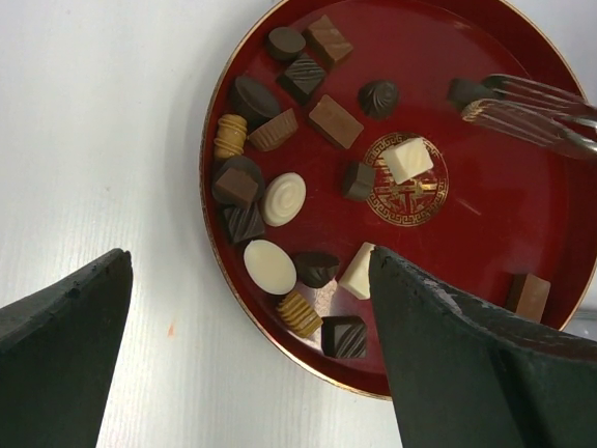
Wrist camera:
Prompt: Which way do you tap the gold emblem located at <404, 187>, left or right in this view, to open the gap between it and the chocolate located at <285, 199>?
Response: right

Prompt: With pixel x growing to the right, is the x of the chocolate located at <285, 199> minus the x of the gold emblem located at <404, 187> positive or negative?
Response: negative

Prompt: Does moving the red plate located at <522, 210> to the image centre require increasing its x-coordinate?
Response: no

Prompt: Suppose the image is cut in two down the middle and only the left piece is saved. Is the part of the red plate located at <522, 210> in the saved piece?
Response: no

